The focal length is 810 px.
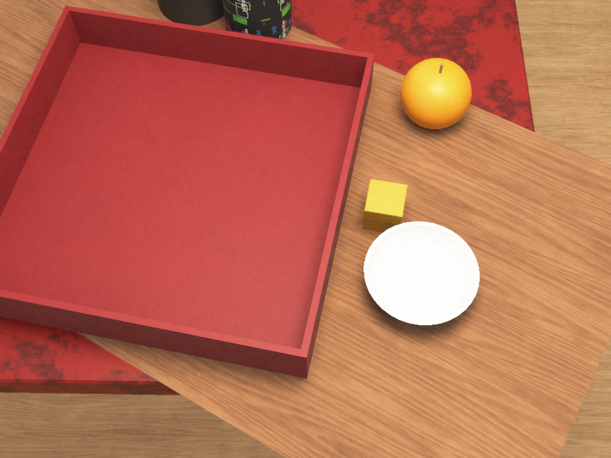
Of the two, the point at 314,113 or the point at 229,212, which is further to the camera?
the point at 314,113

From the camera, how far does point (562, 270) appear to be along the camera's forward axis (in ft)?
2.175

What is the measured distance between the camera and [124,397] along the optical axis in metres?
1.250

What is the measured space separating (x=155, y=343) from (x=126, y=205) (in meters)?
0.135

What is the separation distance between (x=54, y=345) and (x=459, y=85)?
0.397 meters

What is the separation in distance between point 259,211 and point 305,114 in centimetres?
11.0

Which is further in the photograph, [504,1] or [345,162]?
[504,1]

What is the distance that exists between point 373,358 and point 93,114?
342mm

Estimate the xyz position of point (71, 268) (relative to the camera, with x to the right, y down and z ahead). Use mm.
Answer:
(-193, 32, 664)

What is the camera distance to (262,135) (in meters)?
0.728

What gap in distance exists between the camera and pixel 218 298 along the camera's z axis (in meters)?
0.650

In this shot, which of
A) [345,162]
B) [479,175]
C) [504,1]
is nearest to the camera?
[345,162]

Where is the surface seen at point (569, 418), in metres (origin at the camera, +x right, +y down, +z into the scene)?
(0.197, 0.142, 0.603)

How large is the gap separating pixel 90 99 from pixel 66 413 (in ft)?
2.150

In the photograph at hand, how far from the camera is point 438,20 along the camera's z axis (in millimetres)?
799

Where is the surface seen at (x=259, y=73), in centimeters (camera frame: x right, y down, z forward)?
(-4.4, -14.7, 76.3)

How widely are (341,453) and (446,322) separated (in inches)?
5.29

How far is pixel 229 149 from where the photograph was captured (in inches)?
28.39

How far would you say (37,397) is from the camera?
125.1 centimetres

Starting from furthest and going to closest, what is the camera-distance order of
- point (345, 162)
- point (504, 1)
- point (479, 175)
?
point (504, 1)
point (479, 175)
point (345, 162)

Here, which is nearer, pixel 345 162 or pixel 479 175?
pixel 345 162

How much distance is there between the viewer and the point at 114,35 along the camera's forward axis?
0.764 meters

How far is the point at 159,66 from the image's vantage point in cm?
76.8
